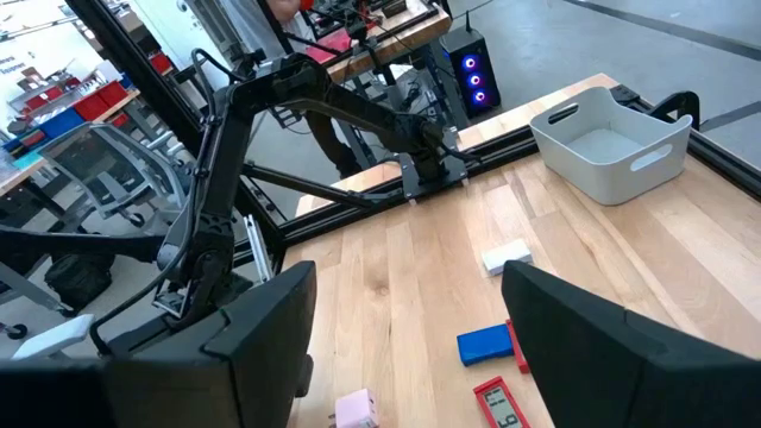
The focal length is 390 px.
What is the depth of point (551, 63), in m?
2.779
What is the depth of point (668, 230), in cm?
47.4
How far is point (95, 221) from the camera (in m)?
3.629
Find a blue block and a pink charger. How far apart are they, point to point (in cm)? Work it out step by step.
Blue block: at (484, 344), depth ~ 45.1 cm
Pink charger: at (354, 404), depth ~ 45.6 cm
Gap across the image ~ 16.9 cm
Depth gap = 45.6 - 45.1 = 0.5 cm
Straight-line distance = sqrt(gap across the image**2 + depth gap**2) = sqrt(16.9**2 + 0.5**2) = 16.9 cm
